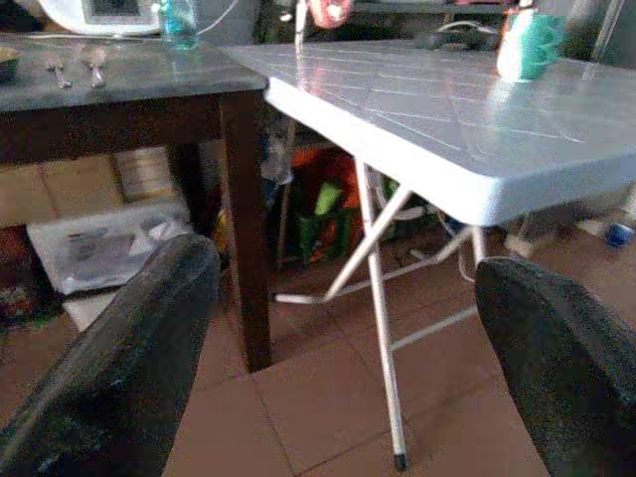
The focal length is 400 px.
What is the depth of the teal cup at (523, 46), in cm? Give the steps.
Real size ~ 9.2 cm
Opposite edges: (501, 40), (558, 56)
Size in the image = sqrt((558 - 501)**2 + (56 - 40)**2) = 59 px
Depth = focal length * real size / size in the image = 400 * 9.2 / 59 = 62.4 cm
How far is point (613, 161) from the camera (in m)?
0.389
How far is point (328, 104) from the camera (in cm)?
50.1
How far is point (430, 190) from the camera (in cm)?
37.1
